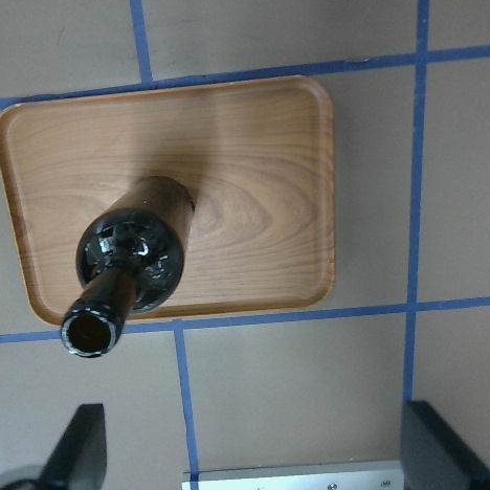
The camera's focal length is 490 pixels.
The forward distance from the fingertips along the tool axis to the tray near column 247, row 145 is 30.5 cm.
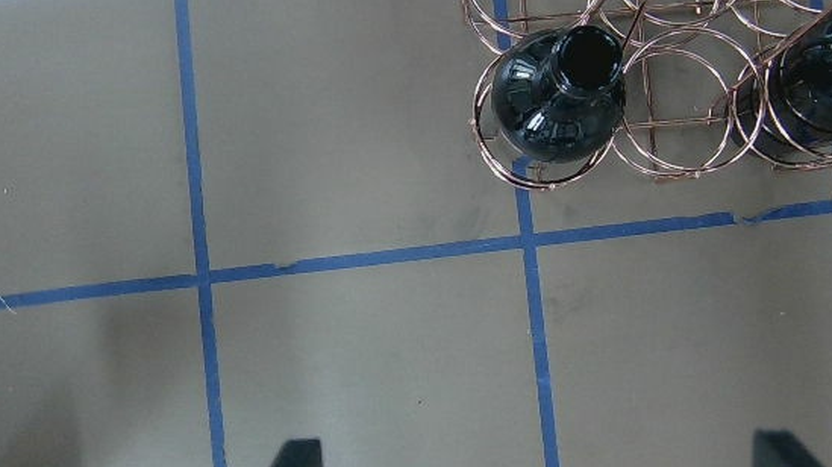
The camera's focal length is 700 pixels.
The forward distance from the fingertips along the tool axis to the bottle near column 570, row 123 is 19.4 cm.
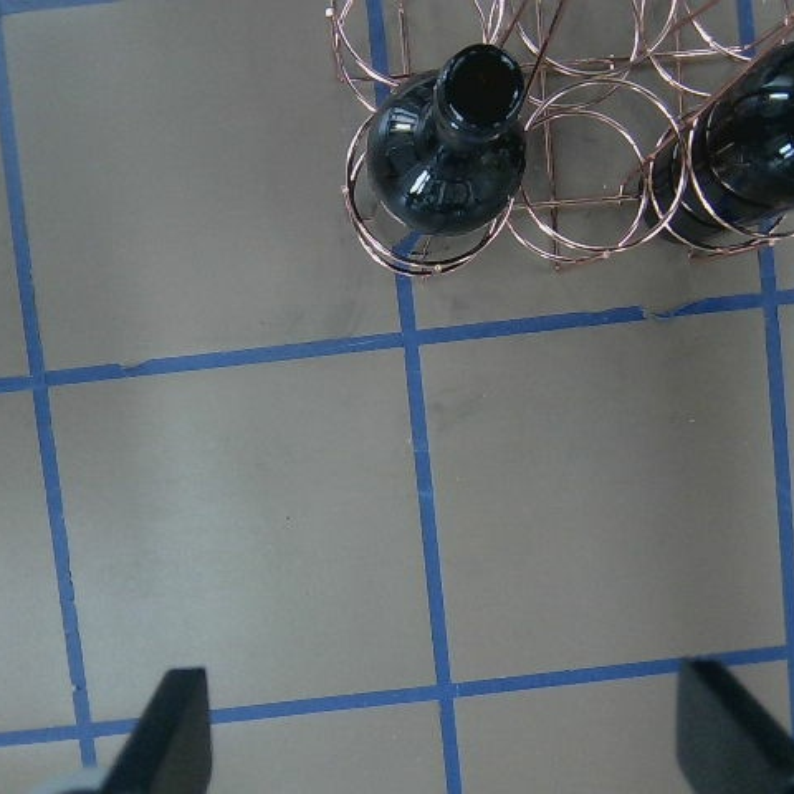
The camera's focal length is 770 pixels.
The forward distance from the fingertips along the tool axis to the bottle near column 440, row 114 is 10.8 cm.
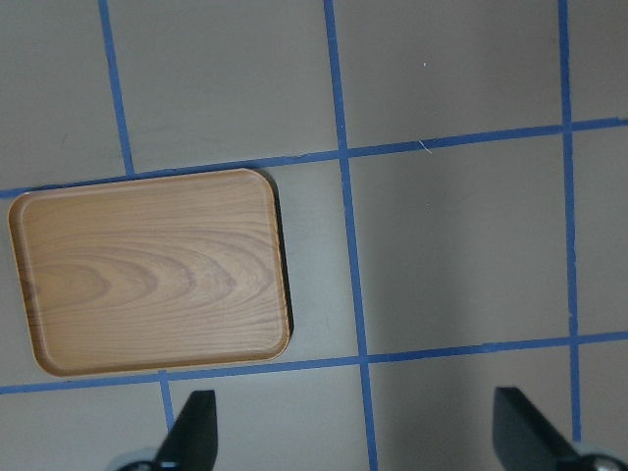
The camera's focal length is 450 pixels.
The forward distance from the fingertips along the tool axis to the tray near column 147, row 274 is 36.9 cm.
